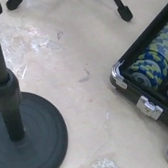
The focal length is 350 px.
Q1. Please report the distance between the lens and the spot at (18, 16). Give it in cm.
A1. 46.6 centimetres

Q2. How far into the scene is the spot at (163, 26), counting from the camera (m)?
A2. 0.450 metres

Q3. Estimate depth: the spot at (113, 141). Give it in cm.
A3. 39.8 centimetres

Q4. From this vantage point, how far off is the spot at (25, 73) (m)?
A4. 0.428 metres

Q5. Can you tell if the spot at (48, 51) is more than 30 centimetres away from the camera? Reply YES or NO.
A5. YES

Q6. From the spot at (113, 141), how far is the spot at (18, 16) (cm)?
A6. 20.9 centimetres

